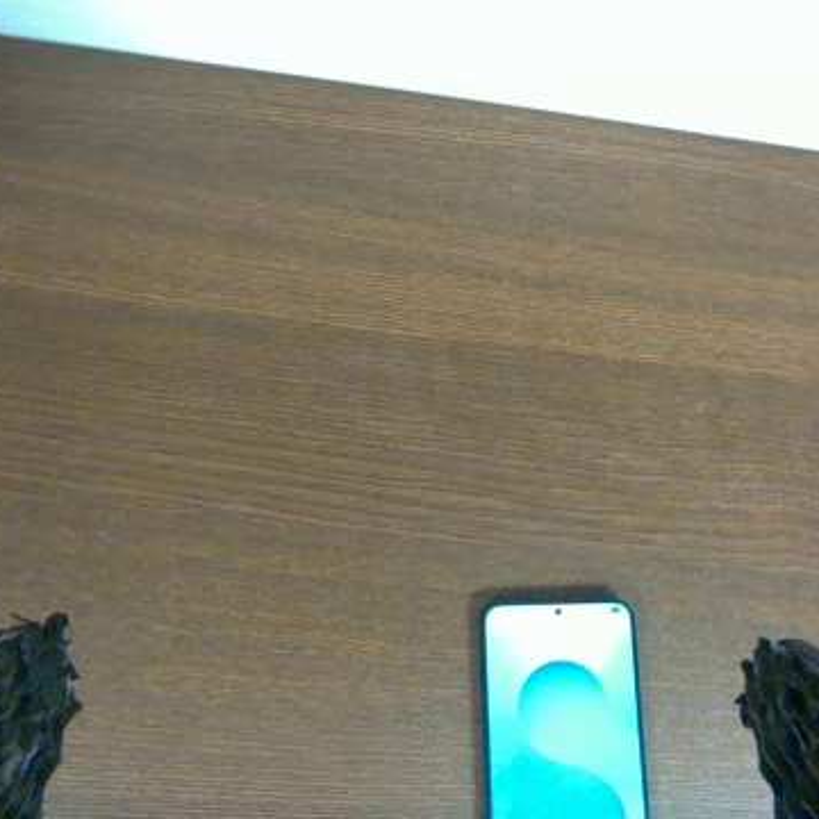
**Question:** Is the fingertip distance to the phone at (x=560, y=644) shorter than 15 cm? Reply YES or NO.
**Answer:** NO

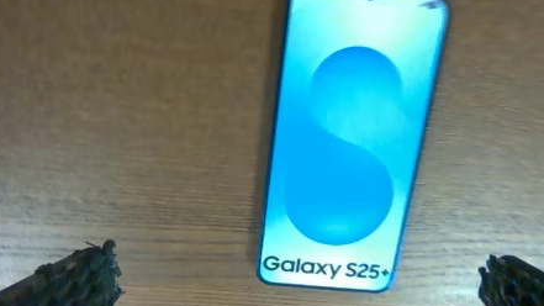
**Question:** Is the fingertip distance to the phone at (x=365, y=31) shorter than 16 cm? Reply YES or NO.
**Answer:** YES

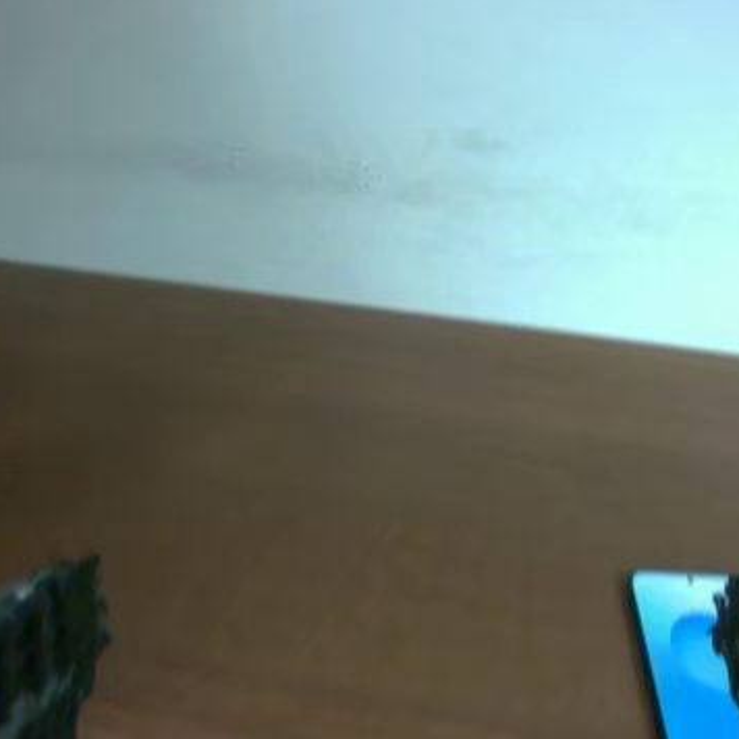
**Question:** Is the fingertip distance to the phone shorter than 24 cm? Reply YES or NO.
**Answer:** NO

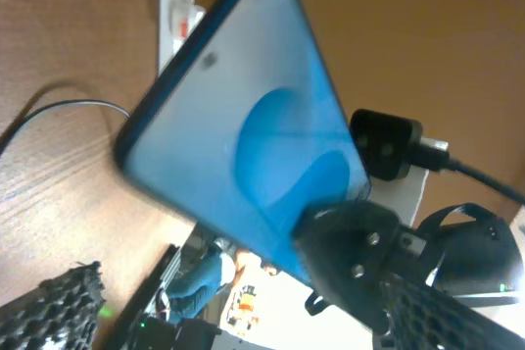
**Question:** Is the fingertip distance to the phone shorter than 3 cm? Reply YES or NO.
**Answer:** NO

